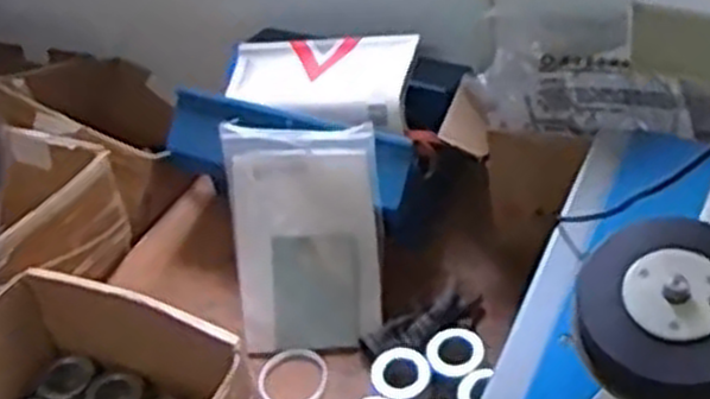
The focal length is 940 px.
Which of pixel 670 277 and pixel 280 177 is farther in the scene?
pixel 280 177

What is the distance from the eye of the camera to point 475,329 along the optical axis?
1157 millimetres

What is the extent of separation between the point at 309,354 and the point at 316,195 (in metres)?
0.199

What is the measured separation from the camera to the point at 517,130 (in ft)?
3.711

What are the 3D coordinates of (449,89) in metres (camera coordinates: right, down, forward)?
(0.124, -0.144, 1.221)

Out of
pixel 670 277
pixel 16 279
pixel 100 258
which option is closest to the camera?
pixel 670 277

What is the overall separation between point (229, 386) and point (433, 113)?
1.451 feet

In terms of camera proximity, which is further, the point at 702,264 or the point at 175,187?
the point at 175,187

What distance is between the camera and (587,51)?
1.090 m

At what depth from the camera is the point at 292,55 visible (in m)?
1.283

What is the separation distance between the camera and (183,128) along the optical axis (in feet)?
4.210

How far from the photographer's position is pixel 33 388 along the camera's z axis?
1.140 m

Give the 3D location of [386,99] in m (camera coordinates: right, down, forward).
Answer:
(0.040, -0.126, 1.176)

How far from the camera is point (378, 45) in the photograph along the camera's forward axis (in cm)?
123.9

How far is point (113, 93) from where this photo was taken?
1.678 m

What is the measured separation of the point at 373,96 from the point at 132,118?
66.4 centimetres

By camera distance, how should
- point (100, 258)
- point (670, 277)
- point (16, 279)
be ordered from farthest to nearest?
point (100, 258)
point (16, 279)
point (670, 277)

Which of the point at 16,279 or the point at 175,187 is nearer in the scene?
the point at 16,279

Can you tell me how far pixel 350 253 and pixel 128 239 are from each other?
32.3cm

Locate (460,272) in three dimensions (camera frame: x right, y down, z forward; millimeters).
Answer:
(138, 95, 1229)

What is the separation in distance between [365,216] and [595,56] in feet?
1.103

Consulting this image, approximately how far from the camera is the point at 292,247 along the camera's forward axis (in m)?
1.228

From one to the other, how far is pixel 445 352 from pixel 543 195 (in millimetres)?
228
